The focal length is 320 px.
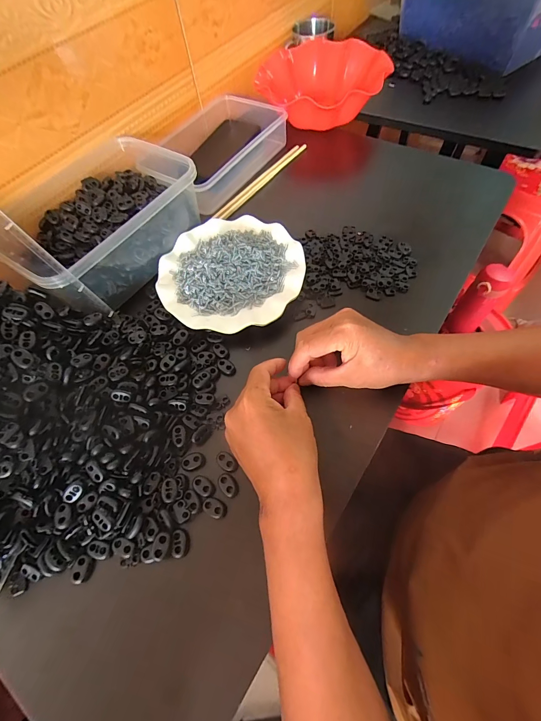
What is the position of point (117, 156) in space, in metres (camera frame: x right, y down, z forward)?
(-0.224, -0.298, 0.466)

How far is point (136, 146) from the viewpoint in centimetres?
45.6

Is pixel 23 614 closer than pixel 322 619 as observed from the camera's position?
No

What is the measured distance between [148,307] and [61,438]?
0.18 meters

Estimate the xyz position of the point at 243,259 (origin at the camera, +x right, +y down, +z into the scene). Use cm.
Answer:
(-3.4, -12.6, 39.9)

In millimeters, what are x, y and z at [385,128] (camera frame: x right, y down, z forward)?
(212, -429, 590)

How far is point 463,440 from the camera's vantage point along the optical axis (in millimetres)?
1256

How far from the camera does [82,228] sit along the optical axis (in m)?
0.40

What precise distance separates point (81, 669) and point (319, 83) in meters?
0.89

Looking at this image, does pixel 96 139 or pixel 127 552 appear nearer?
pixel 127 552

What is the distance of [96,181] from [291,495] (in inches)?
18.95

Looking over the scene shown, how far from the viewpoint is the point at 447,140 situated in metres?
0.56

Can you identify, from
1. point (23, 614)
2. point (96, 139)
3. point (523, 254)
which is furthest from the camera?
point (523, 254)

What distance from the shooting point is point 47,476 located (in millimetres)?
287

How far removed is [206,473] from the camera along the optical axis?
0.32m

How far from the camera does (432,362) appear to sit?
0.29 meters

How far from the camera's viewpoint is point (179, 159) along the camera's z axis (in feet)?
1.39

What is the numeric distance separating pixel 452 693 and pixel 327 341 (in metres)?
0.25

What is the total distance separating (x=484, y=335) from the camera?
0.32 meters

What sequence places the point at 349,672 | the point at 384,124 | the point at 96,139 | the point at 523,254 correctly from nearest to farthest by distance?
the point at 349,672
the point at 96,139
the point at 384,124
the point at 523,254

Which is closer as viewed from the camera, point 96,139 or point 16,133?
point 16,133

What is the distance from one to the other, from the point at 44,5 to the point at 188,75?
217 millimetres

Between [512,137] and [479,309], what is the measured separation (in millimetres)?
855
